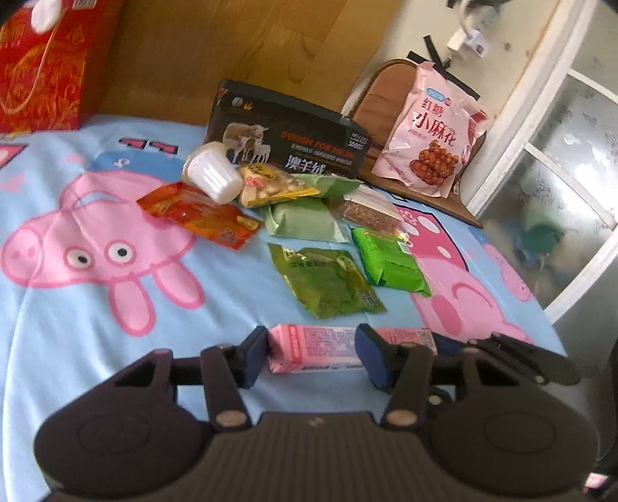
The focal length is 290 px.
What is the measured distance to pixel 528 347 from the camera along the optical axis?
0.561ft

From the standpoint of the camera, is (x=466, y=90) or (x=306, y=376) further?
(x=466, y=90)

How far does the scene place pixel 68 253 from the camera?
0.132m

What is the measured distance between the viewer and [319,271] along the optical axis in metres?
0.208

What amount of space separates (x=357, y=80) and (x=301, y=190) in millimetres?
342

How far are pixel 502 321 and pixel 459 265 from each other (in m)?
0.097

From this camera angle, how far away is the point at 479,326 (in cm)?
27.0

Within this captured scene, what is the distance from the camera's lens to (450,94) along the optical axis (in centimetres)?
39.5

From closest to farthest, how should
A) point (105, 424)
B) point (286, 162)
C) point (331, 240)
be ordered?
point (105, 424) → point (331, 240) → point (286, 162)

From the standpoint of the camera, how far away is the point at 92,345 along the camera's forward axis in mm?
108

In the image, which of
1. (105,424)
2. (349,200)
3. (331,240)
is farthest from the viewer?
(349,200)

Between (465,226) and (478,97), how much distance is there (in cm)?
32.7

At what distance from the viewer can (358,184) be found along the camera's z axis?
0.279 metres

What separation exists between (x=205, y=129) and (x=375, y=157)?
0.326m

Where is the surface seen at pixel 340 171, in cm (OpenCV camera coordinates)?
(3.1, -12.0, 35.4)

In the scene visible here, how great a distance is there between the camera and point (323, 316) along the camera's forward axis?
0.607ft

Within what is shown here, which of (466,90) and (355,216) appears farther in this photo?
(466,90)

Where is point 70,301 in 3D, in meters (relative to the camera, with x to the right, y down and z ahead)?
(-0.136, 0.020, 0.115)

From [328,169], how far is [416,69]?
26.2cm

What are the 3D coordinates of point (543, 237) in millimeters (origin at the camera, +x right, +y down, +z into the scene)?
(539, -66, 524)

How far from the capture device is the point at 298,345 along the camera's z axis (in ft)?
0.445

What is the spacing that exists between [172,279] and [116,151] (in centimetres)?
19.2

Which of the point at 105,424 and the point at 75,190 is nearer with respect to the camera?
the point at 105,424
